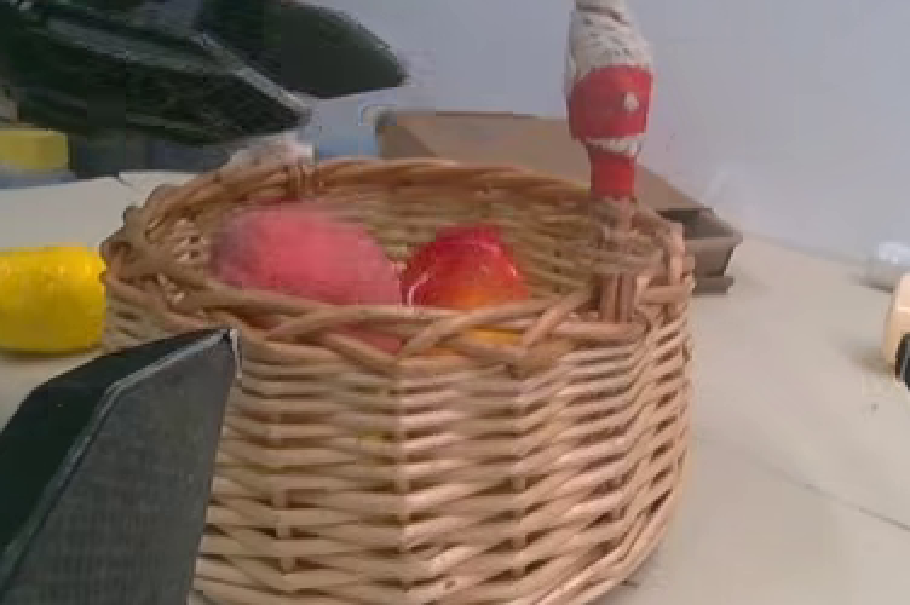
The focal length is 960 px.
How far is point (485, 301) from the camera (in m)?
0.30
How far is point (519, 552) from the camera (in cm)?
26.8
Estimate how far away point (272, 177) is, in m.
0.40
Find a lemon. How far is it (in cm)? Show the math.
Location: (32, 296)
Endpoints: (29, 248), (29, 354)
Size in the image = 354 − 248 = 106 px
Real size ≈ 5.0 cm
Depth = focal length × real size ÷ size in the image = 960 × 5.0 ÷ 106 = 45.3 cm
